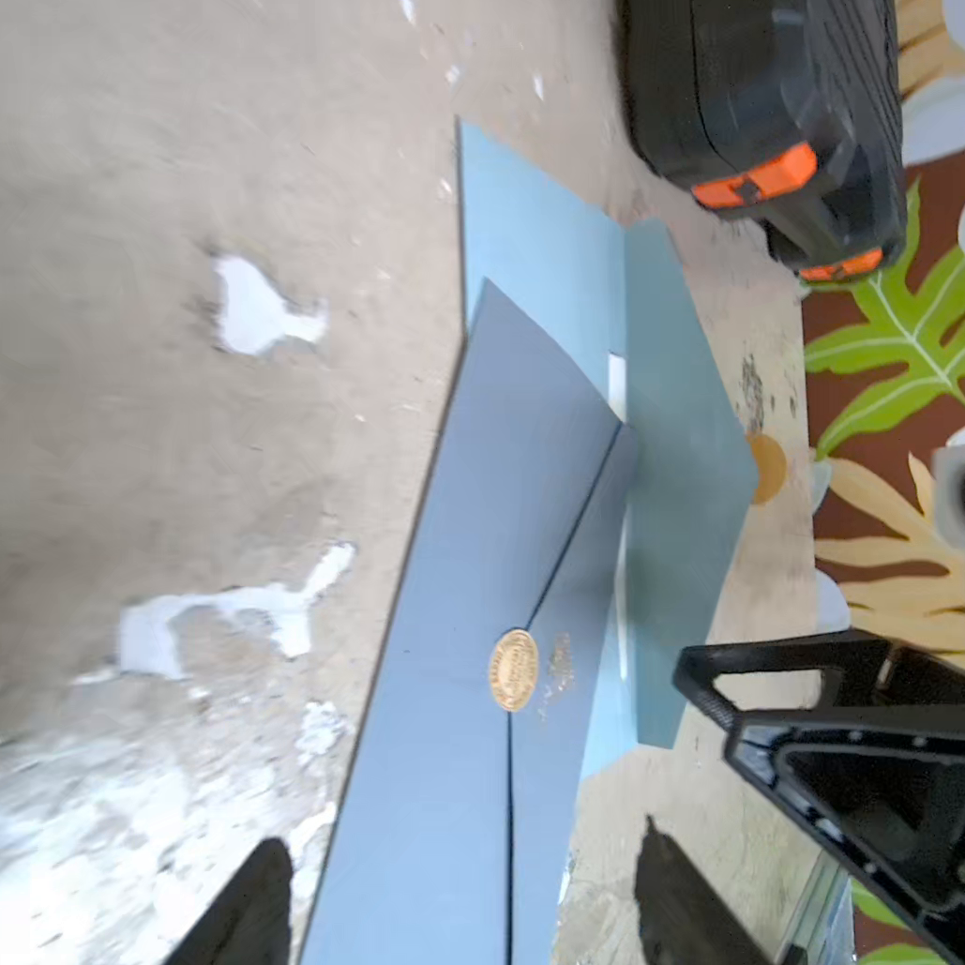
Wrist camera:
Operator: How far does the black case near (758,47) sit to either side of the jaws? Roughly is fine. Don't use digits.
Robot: Five inches to the right
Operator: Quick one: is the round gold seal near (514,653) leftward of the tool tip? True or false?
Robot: False
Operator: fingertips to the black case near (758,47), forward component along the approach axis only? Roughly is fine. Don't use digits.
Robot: Ten inches
